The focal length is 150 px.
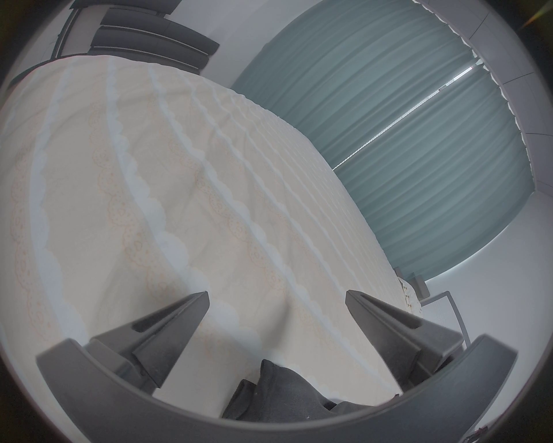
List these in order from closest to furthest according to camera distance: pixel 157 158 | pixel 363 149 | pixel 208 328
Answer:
pixel 208 328, pixel 157 158, pixel 363 149

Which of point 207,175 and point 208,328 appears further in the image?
point 207,175

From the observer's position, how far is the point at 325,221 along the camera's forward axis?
0.324 m

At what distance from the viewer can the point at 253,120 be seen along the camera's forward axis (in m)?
0.355

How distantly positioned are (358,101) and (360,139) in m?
0.392

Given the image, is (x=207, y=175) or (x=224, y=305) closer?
(x=224, y=305)

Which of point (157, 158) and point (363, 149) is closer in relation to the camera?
point (157, 158)

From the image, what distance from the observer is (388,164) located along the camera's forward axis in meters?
1.168

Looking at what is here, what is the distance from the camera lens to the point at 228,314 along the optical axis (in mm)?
92

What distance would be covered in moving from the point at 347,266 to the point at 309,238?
0.137 metres

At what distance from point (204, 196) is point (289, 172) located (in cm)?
23.8

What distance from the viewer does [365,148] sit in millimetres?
1231

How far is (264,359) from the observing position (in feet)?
0.288

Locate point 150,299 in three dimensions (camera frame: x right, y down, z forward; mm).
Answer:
(-72, 44, 63)

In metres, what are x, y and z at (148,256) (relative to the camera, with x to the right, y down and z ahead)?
(-0.079, 0.021, 0.074)

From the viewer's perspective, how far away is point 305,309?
0.148 meters

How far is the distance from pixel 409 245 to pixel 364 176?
92.0 centimetres

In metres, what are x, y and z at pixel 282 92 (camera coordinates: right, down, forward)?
(0.083, -1.531, 1.415)

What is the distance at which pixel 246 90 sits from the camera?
1.603 meters

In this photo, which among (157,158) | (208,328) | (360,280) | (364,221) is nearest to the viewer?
(208,328)

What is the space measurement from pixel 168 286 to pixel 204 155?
0.472 ft

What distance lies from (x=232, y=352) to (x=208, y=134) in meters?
0.245

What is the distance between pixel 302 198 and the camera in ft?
0.971
